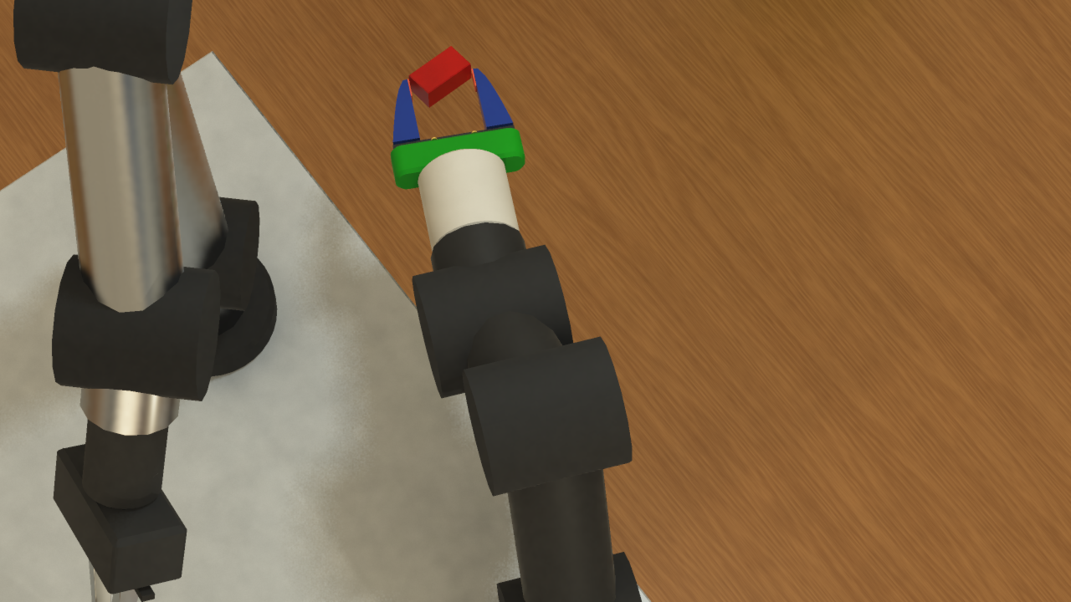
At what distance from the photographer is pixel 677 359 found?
11.005 feet

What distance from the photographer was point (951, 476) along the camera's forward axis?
3.31 metres

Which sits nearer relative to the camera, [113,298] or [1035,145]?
[113,298]

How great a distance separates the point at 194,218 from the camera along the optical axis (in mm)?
2170

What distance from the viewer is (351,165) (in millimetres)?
3442

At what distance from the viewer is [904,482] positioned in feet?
10.83

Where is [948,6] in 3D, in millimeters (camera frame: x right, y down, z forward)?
(537, -383, 3534)

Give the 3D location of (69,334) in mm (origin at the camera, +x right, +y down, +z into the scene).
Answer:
(-326, 23, 1904)

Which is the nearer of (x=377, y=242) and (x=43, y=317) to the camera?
(x=43, y=317)

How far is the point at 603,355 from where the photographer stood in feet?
6.79

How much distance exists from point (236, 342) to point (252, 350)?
1.7 cm

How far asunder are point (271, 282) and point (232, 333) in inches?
2.39

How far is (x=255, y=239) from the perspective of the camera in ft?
7.72

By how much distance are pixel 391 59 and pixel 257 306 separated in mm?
1100

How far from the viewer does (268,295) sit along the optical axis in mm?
2448

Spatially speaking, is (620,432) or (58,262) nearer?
(620,432)

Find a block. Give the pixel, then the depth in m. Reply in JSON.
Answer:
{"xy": [440, 76], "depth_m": 2.295}

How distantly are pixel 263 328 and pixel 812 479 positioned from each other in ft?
3.47
